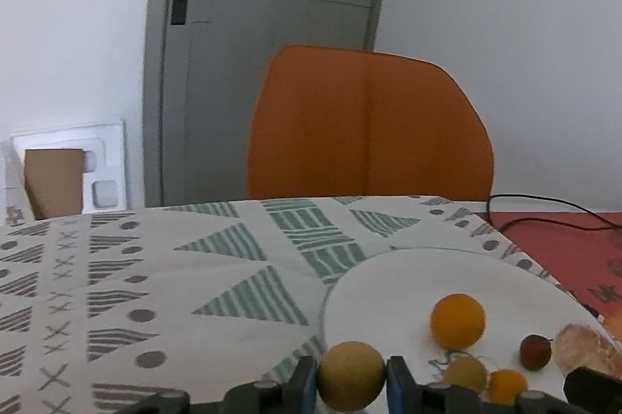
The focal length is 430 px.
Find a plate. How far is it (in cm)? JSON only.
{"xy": [358, 284], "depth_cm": 28.3}
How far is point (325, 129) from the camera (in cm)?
67.6
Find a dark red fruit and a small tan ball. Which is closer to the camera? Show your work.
Dark red fruit: pixel (535, 351), depth ≈ 27.2 cm
Small tan ball: pixel (351, 383), depth ≈ 13.8 cm
Comparison: 13.8 < 27.2
Closer: small tan ball
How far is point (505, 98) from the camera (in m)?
1.030
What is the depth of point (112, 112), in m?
1.287
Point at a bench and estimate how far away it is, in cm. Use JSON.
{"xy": [72, 296], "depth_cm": 26.5}
